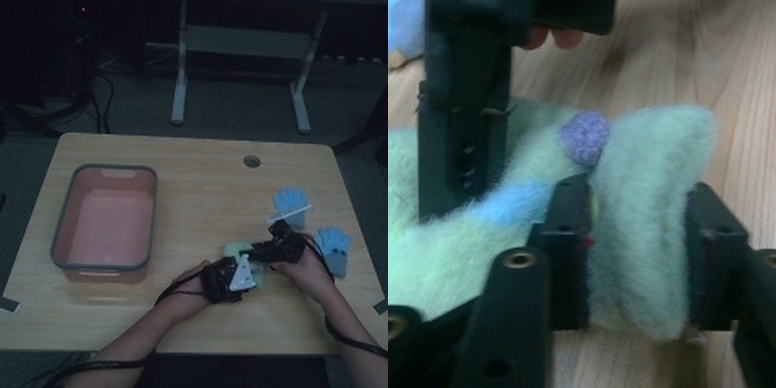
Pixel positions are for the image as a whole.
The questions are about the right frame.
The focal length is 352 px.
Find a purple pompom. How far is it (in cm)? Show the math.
Pixel: (585, 138)
Edge pixels: (572, 159), (595, 113)
Apparent span = √((595 - 572)² + (159 - 113)²) = 51 px
Real span ≈ 1.6 cm
Distance from the camera = focal length · real span / apparent span = 352 · 1.6 / 51 = 11.0 cm
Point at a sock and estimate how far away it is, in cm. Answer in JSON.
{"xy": [642, 219], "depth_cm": 8.3}
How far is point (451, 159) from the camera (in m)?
0.085
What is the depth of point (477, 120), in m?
0.092
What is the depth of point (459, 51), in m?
0.076
